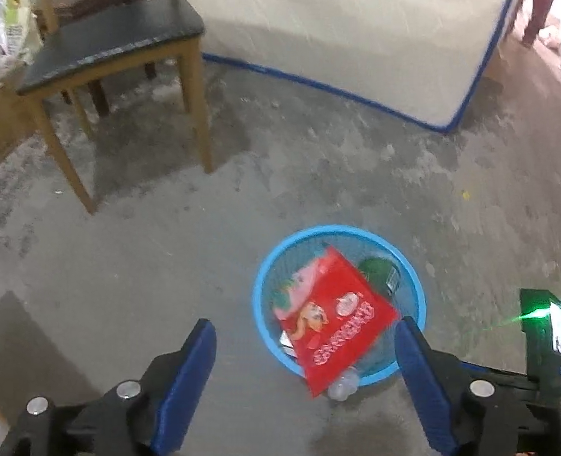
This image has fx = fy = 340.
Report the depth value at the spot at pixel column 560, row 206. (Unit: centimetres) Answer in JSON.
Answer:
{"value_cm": 88.1}
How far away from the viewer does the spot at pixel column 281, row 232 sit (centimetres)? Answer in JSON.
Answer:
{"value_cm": 77.4}
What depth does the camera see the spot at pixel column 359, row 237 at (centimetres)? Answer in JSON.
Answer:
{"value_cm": 52.0}
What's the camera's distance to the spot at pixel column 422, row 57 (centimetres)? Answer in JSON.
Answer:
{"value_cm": 87.4}
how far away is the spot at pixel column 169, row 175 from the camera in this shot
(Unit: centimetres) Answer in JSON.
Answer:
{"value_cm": 86.9}
